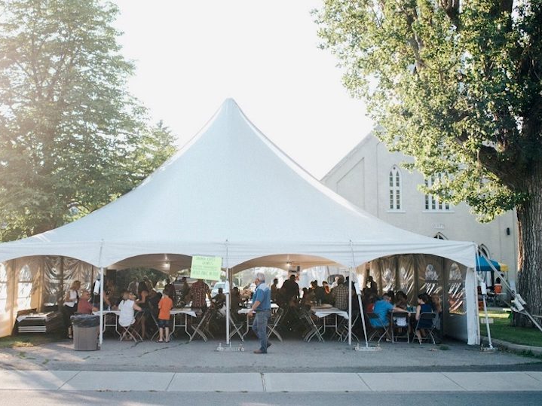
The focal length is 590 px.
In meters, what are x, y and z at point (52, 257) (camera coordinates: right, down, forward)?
(-6.42, 1.62, 17.40)

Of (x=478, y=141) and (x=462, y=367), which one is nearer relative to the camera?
(x=462, y=367)

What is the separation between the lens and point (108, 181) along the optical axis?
2210 centimetres

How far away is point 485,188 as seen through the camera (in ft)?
58.6

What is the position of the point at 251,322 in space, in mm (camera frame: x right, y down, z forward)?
(-508, 3114, 15327)

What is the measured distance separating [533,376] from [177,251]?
283 inches

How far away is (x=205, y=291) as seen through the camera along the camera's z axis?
1475cm

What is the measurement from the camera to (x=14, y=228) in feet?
74.5

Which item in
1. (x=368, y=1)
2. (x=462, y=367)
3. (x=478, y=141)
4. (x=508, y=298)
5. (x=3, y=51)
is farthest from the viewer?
(x=508, y=298)

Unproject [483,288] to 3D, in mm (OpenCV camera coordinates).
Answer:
(4458, 1786, 12319)

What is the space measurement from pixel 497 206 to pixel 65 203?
48.8ft

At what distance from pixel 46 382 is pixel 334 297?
9.44 m

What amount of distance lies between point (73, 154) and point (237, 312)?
1093cm

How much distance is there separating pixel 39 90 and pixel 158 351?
47.8 feet

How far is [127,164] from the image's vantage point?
23.7 m

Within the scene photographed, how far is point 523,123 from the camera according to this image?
16.0 metres

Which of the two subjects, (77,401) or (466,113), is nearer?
(77,401)

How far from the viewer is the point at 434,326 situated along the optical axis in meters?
14.1

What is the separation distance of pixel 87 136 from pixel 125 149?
1.73 metres

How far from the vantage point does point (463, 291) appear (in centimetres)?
1355

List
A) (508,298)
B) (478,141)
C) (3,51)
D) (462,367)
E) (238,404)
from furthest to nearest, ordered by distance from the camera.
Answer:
(508,298), (3,51), (478,141), (462,367), (238,404)

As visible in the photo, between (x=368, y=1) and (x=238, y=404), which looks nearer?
(x=238, y=404)

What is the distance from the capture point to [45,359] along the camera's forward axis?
10.7 meters
